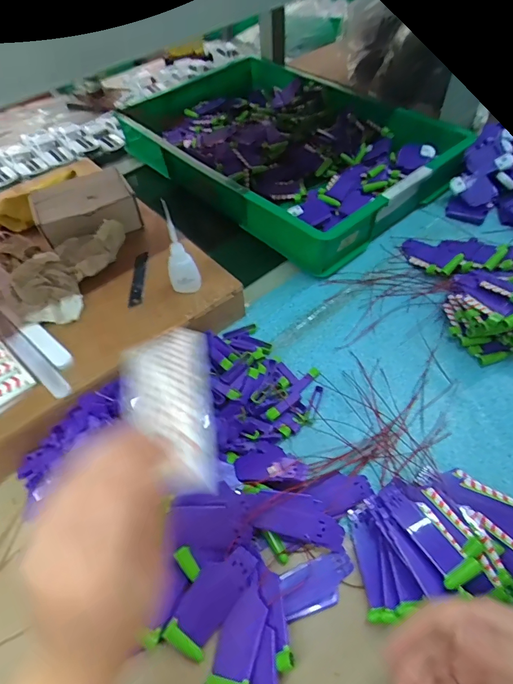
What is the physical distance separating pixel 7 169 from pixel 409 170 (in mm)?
689

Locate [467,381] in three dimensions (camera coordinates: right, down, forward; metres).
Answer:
(0.253, 0.048, 0.487)

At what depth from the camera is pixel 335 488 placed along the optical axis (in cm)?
39.7

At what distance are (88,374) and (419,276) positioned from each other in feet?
1.47

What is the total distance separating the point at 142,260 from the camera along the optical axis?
1.760 feet

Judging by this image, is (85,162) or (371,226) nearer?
(371,226)

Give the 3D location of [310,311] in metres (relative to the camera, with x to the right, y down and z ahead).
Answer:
(0.072, -0.041, 0.545)

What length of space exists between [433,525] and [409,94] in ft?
2.36

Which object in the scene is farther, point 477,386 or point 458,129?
point 458,129

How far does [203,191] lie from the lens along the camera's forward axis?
672 mm

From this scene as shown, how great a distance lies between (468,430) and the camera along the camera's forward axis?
0.45 meters

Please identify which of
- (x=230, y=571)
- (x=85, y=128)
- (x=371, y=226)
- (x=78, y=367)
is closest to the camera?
(x=230, y=571)

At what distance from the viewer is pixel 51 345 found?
454 millimetres

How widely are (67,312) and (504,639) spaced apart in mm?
491

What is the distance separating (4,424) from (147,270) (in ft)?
0.78

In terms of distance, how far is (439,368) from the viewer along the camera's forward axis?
492mm

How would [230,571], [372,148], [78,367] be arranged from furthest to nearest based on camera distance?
[372,148] > [78,367] > [230,571]

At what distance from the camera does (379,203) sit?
0.54 metres

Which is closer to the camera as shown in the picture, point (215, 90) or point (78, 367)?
point (78, 367)

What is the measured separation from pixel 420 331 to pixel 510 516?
225mm

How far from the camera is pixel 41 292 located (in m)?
0.48

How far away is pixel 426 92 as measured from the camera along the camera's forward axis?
68.3 centimetres

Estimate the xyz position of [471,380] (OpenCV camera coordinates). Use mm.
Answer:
(259, 47, 488)
